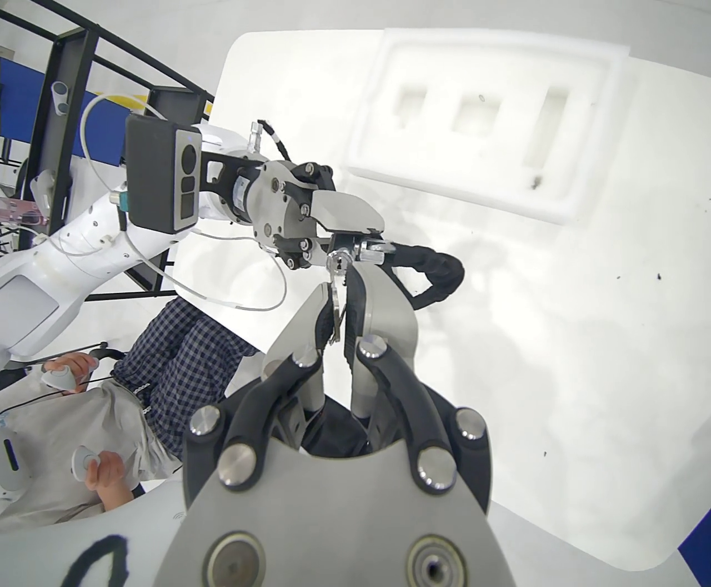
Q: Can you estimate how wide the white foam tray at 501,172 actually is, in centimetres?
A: 21.1 centimetres.
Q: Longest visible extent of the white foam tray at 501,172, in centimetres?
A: 31.3 centimetres.
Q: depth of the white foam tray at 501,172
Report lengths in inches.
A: 12.6 inches.
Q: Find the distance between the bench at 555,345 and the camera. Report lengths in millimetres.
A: 326 millimetres.
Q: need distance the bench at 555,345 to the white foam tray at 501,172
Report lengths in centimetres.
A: 22.9 centimetres.
